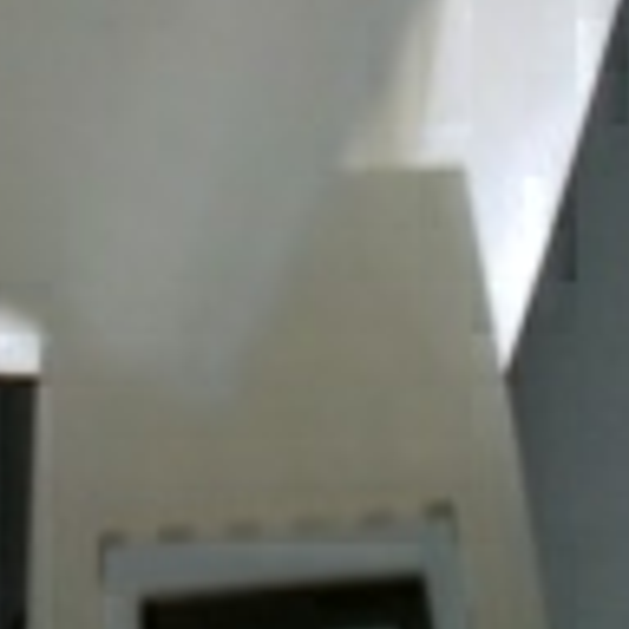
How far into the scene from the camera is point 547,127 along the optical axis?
0.435ft

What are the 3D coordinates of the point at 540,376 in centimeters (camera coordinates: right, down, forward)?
(4.5, 0.7, 21.3)

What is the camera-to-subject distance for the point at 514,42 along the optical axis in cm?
12.5

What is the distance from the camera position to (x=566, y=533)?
244mm

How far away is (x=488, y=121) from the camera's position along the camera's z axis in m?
0.13

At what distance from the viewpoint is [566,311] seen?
202 mm

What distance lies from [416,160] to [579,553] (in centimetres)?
13.0

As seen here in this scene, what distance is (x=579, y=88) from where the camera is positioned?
0.425ft

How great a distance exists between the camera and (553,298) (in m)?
0.20

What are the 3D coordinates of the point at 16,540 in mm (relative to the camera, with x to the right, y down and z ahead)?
(-68, 29, 234)

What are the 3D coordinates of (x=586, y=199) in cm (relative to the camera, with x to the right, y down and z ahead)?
(4.8, -1.2, 18.7)

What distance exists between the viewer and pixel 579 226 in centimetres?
19.0

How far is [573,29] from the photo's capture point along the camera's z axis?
125 mm
